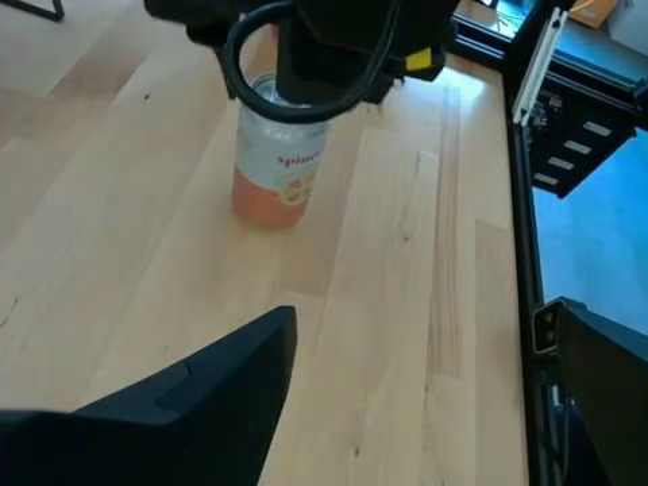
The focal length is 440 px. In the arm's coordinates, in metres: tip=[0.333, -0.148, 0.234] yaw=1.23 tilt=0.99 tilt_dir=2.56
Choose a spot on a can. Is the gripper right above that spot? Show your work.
Can: at (277, 162)
Where the gripper would land: (275, 463)
Offset right in the picture ≈ -0.038 m
Offset up in the picture ≈ 0.185 m
Picture right, in the arm's axes = (cos(yaw), sin(yaw)) = (cos(1.23), sin(1.23)) = (0.334, 0.942)
Picture up, in the arm's axes = (-sin(yaw), cos(yaw)) = (-0.942, 0.334)
Move = offset right × picture right + offset up × picture up = -0.038 × (0.334, 0.942) + 0.185 × (-0.942, 0.334) = (-0.187, 0.026) m
Target = tip + move = (0.333, -0.148) + (-0.187, 0.026) = (0.146, -0.122) m
Length of the move = √((-0.187)² + 0.026²) = 0.189 m
Lined up (within 0.02 m)? 0.189 ≥ 0.02, so no
